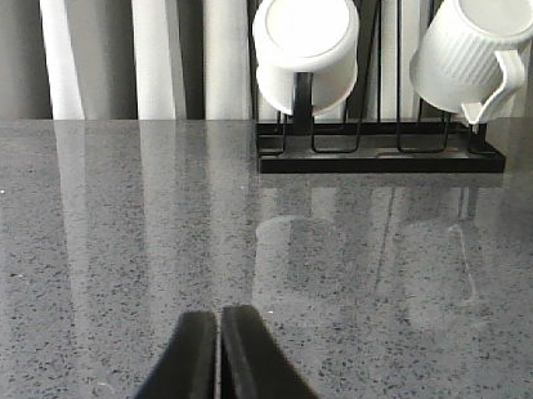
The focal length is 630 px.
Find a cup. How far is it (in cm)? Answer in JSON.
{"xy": [467, 68], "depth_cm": 52.6}
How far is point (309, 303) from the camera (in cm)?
37.2
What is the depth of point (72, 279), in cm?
40.4
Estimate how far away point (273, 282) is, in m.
0.395
